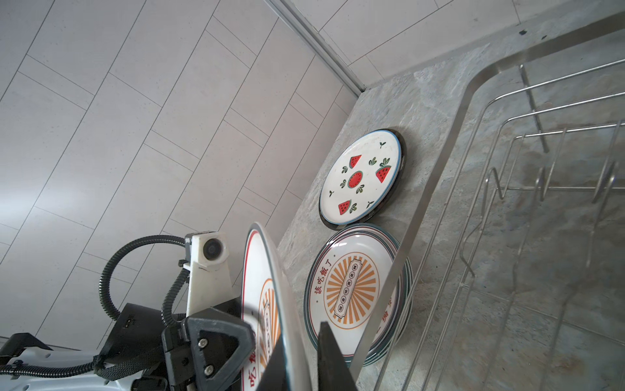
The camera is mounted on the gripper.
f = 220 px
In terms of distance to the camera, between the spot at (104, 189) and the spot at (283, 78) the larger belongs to the spot at (283, 78).
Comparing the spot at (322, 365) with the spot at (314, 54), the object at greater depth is the spot at (314, 54).
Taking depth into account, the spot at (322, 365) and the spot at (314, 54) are 76.3cm apart.
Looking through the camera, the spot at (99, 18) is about 48.3cm away.
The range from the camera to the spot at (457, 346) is 22.9cm.
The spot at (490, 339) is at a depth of 21.1cm.
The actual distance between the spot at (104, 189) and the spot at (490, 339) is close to 76.7cm.
